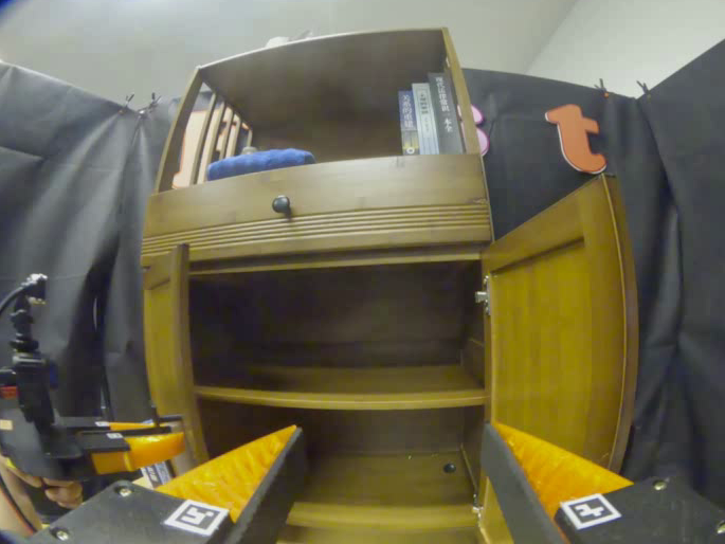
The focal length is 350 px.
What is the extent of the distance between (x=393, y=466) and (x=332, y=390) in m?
0.385

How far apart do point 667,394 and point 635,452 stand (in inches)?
9.17

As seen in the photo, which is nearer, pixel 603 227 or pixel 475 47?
pixel 603 227

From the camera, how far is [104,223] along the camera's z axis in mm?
755

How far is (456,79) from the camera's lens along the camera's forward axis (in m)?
0.525

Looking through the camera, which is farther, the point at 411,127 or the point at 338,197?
the point at 411,127

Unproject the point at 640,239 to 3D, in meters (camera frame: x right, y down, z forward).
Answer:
(0.803, -0.122, 0.741)

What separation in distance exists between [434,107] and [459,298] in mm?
501

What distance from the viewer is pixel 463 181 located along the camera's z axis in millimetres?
448

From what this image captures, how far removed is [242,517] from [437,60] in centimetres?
90.0

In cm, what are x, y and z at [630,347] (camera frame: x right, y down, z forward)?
(14.4, 4.5, 13.7)

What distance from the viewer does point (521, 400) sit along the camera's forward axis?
0.968 ft

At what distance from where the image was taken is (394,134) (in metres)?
0.905

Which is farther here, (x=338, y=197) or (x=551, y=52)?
(x=551, y=52)

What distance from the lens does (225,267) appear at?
475 millimetres

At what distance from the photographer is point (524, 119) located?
86.8cm

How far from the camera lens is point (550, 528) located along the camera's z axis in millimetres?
54

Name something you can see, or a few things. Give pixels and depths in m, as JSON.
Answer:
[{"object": "wooden shoe cabinet", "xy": [336, 219], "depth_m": 0.458}, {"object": "dark knob", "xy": [282, 205], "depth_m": 0.459}, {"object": "bare shelf", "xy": [346, 388], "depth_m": 0.522}, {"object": "blue cloth", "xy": [260, 162], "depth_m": 0.523}]
